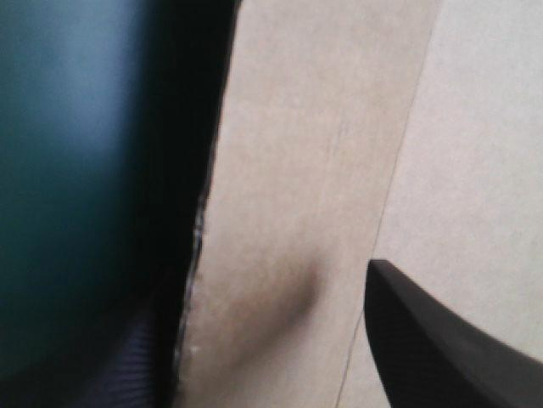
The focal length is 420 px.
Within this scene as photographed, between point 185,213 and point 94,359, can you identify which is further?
point 185,213

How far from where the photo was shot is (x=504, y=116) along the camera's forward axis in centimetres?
18.1

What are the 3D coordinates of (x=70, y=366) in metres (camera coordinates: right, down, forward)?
(-0.033, 0.031, 0.070)

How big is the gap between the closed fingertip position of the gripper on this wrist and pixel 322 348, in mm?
44

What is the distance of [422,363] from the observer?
81mm

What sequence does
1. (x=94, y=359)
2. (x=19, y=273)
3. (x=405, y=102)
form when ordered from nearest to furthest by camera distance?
(x=94, y=359) < (x=19, y=273) < (x=405, y=102)

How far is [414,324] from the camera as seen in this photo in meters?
0.085

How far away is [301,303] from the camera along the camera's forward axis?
12.8 cm

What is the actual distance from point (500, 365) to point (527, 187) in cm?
16.7

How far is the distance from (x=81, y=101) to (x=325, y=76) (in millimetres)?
59

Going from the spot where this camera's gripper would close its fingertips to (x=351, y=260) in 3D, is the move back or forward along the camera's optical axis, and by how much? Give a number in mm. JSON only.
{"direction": "forward", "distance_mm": 29}

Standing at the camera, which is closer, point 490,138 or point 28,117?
point 28,117

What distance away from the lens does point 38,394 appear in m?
0.062

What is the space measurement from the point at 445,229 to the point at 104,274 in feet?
0.462

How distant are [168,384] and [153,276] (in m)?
0.028

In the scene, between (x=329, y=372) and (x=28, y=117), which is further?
(x=329, y=372)

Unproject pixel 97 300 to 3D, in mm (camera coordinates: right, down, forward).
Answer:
(-46, 31, 113)

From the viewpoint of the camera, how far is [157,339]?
0.321ft

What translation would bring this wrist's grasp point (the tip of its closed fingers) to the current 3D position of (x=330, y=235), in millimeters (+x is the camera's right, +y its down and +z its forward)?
(18, -15, 11)

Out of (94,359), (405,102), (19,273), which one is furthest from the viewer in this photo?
(405,102)

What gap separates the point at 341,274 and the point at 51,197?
3.67 inches

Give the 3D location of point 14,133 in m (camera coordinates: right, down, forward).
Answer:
(-0.056, -0.011, 0.094)

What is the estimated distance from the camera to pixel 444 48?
0.151 meters

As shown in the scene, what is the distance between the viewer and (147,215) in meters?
0.113

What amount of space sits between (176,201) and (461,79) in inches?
4.59

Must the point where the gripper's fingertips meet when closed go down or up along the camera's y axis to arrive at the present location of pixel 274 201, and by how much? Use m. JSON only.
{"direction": "up", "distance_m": 0.027}

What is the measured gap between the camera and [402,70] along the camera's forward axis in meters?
0.138
